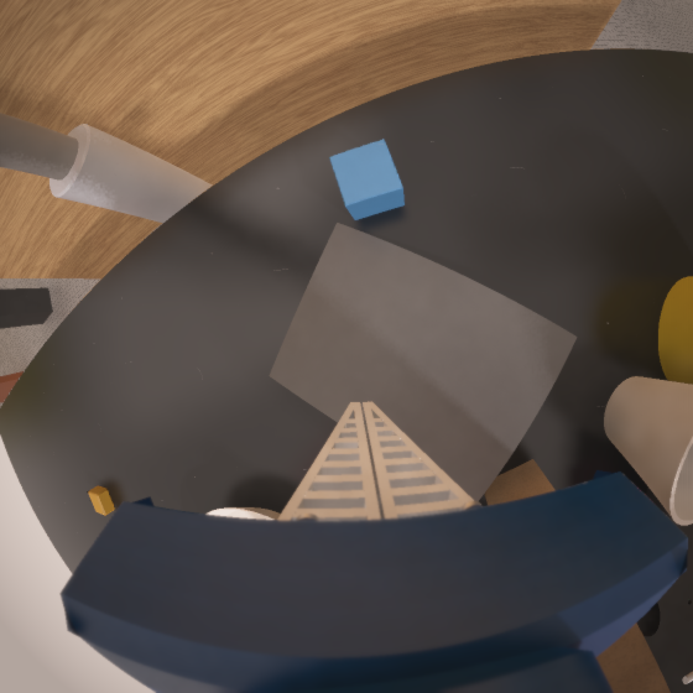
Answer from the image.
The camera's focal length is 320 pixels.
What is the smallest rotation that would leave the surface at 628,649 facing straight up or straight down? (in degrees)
Approximately 90 degrees
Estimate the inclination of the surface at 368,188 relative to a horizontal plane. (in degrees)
Approximately 0 degrees
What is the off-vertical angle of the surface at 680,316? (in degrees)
Approximately 0 degrees
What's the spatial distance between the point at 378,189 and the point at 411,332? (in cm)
Approximately 8.1 centimeters
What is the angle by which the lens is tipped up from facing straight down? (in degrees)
Approximately 13 degrees
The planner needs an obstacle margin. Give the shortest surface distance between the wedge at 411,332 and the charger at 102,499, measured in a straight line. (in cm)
Approximately 28.0 centimeters
